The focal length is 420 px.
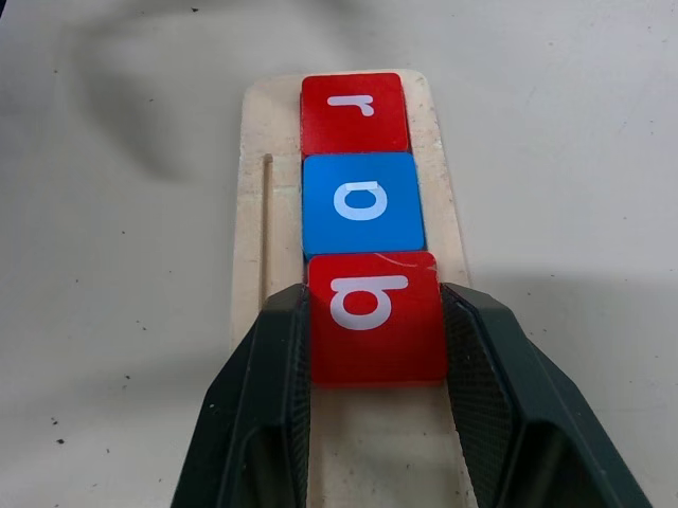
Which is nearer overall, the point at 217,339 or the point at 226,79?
the point at 217,339

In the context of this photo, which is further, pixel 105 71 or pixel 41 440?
pixel 105 71

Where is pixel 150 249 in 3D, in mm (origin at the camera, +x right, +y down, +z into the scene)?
(-51, -1, 117)

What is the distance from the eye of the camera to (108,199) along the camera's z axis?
125 mm

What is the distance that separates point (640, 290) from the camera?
0.107 metres

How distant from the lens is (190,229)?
11.9cm

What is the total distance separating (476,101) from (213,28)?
102mm

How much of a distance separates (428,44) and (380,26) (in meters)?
0.020

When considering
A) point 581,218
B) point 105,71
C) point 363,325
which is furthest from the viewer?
point 105,71

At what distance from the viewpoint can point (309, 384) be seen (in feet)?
0.293

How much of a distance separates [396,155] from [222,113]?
0.060 meters

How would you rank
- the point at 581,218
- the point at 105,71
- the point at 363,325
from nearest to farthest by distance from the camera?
1. the point at 363,325
2. the point at 581,218
3. the point at 105,71

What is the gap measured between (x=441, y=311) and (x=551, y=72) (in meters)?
0.104

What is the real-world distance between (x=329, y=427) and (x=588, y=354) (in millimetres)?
65

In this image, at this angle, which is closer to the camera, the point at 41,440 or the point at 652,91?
the point at 41,440

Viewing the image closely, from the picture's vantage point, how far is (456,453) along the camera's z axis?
0.090 meters

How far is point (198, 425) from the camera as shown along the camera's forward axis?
60mm

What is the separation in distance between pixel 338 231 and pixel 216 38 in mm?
100

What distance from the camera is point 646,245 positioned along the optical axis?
112 mm

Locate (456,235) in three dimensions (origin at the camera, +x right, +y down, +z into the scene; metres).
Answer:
(0.033, -0.005, 0.114)

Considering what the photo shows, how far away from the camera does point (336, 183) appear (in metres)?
0.113

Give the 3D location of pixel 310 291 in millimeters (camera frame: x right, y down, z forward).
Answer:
(-5, 9, 94)

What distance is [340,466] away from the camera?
3.53 inches
